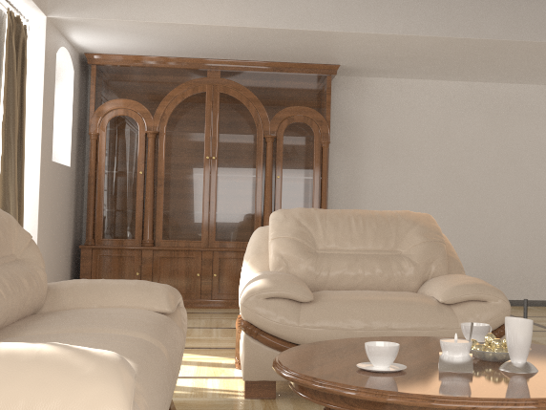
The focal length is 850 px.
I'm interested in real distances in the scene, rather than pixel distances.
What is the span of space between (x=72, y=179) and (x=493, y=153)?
4.18m

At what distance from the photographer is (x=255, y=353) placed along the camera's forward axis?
396 cm

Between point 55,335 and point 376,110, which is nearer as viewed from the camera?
point 55,335

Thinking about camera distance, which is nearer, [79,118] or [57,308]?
[57,308]

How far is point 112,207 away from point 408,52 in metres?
3.02

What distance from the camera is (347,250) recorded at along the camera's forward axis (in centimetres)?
457

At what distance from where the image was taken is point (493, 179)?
340 inches

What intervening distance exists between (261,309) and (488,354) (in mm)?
1470

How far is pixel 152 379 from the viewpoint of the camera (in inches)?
85.9

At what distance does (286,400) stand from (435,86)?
5393 millimetres

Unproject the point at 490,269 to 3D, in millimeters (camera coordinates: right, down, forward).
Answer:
(2232, 658, 8605)

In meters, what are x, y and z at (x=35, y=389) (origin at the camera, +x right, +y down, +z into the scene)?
(-0.44, 0.34, 1.62)

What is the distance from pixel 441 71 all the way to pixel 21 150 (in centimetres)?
404

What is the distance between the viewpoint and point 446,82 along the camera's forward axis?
861 cm

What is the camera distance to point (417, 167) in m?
8.58

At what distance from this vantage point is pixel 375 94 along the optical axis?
857cm

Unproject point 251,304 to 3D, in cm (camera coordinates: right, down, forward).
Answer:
(-10, 46, 393)

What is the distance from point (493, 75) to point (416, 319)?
192 inches

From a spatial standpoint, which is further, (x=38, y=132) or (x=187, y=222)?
(x=187, y=222)

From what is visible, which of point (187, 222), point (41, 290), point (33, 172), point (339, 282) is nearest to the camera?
point (41, 290)

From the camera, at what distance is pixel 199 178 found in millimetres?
7897

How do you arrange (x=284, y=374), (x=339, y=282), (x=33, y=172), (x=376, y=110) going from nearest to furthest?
1. (x=284, y=374)
2. (x=339, y=282)
3. (x=33, y=172)
4. (x=376, y=110)

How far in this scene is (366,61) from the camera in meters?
7.74
